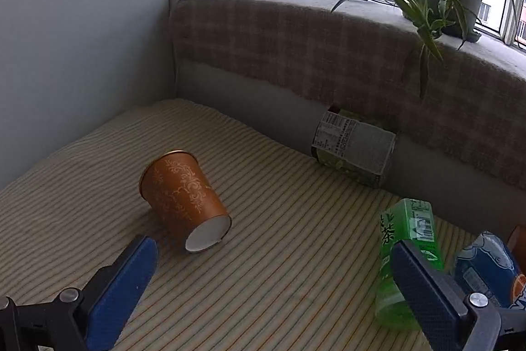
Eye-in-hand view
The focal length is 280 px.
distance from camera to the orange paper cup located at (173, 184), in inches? Its depth is about 9.7 in.
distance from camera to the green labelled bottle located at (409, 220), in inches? Its depth is about 9.2 in.
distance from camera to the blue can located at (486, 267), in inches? Its depth is about 7.4 in.
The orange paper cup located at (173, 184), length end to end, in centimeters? About 9.9 cm.
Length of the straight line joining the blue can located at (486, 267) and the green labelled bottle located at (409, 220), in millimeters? I get 95 mm.
